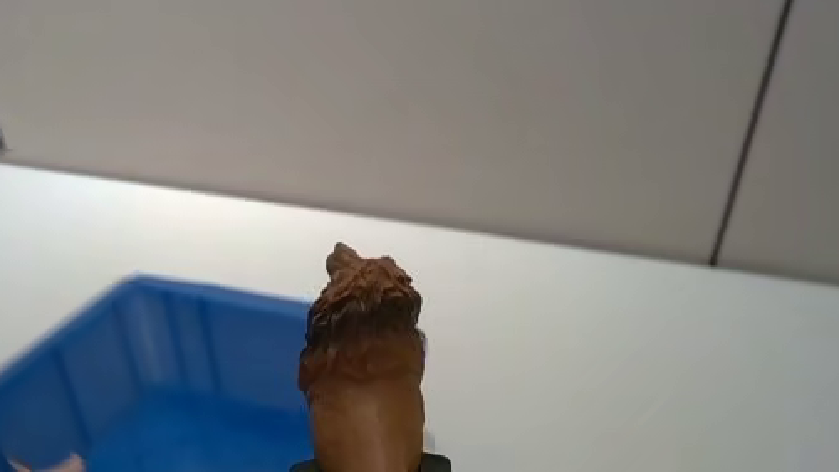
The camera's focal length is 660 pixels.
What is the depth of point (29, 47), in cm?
65.6
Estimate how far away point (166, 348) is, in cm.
38.6
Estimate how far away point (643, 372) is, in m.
0.41
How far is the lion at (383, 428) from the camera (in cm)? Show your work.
Physical size ≈ 2.8 cm
Edge pixels: (312, 428), (423, 429)
Size in the image = sqrt((423 - 312)^2 + (429 - 428)^2) = 111 px
Depth = focal length * physical size / size in the image = 660 * 2.8 / 111 = 16.6 cm
